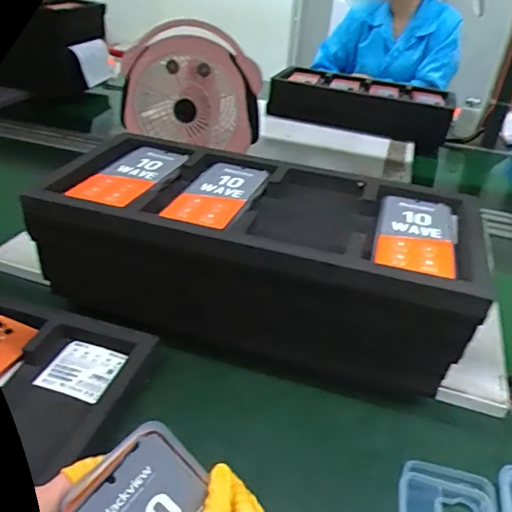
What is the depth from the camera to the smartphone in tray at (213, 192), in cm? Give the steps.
Edges: (158, 215), (268, 174)
True size across the line of sight: about 14.0 cm
Size in pixels = sqrt((268 - 158)^2 + (215 - 174)^2) = 117 px
Focal length: about 490 px
Depth = focal length * true size / size in pixels = 490 * 14.0 / 117 = 58.6 cm
